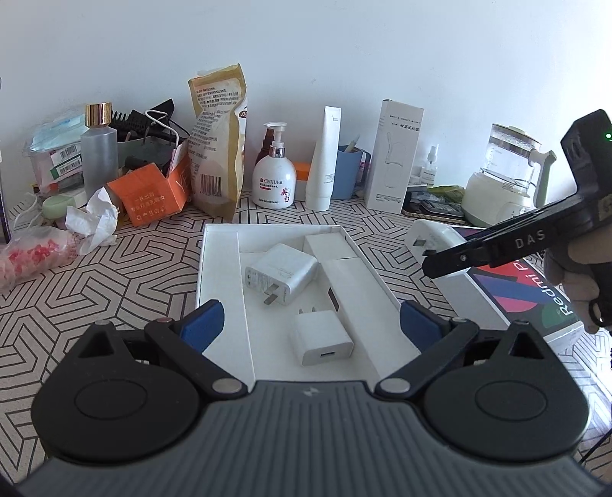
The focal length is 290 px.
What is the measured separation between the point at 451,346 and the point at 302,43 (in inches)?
22.82

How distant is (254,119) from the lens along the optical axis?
1.740 feet

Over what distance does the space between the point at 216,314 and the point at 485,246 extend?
0.539 ft

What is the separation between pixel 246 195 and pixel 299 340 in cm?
36.3

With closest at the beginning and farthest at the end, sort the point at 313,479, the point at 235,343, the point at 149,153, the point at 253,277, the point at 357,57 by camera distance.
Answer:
the point at 313,479
the point at 235,343
the point at 253,277
the point at 149,153
the point at 357,57

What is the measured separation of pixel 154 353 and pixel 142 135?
1.572ft

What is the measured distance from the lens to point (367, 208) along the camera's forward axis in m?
0.55

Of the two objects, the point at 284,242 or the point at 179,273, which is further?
the point at 284,242

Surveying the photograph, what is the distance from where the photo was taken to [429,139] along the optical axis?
61.1 cm

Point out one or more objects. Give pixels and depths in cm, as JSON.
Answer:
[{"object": "snack bag", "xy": [217, 138], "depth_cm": 35.6}, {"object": "smaller white USB charger", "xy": [321, 337], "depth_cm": 21.4}, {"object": "tall white carton", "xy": [394, 152], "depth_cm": 49.6}, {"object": "white tube", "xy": [323, 156], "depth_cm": 45.7}, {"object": "pump bottle", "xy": [274, 176], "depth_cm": 45.7}, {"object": "kettle", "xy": [504, 179], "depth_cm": 49.2}]

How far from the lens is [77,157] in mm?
315

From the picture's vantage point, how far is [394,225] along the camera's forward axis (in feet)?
1.64

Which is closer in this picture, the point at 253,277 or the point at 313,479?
the point at 313,479

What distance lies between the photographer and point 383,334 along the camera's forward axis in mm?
214

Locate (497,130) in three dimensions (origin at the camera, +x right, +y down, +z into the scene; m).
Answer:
(0.401, -0.228, 0.485)

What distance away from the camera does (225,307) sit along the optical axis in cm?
21.8

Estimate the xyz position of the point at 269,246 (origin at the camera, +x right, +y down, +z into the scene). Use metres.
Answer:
(-0.050, 0.012, 0.352)

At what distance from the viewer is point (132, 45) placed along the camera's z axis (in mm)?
395
